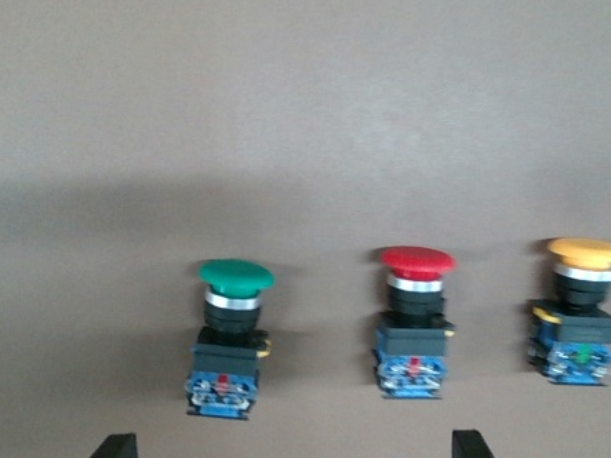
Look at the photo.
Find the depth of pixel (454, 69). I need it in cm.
28.3 centimetres
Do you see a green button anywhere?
yes
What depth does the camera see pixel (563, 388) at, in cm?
30.9 centimetres
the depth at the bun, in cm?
not in the image
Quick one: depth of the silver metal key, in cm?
not in frame
